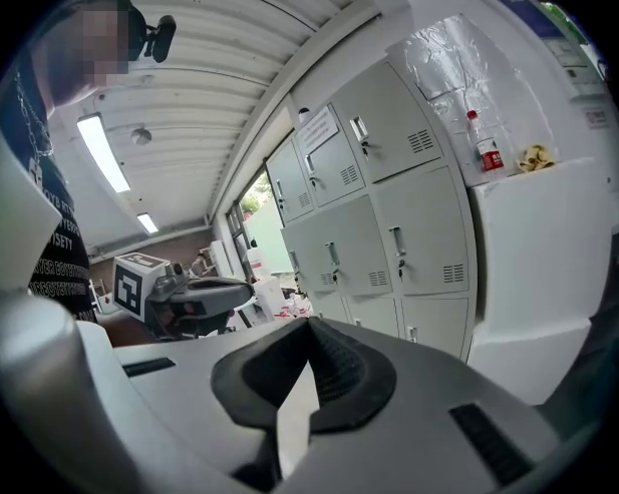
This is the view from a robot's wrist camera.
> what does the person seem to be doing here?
they seem to be using hand-held grippers near some lockers, though the exact task isn't clear.
> If I'm looking through this camera, how far away is the spot at [390, 163]?
0.447m.
> What depth does the camera see the spot at [279, 137] at?
1.691m.
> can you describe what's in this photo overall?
it's a wide fisheye view of a room with a bank of grey metal lockers and a white ledge holding a bottle with a red cap and something yellowish. a person in a dark top with white lettering stands on the left, near a device with a black and white marker on it. the dark jaws of a gripper are in the foreground.
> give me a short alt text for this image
fisheye gripper view of grey metal lockers
> how far is it the lockers at [387, 208] to the spot at [364, 154]
0.223m.
> Range to the lockers at [387, 208]?
0.508m.
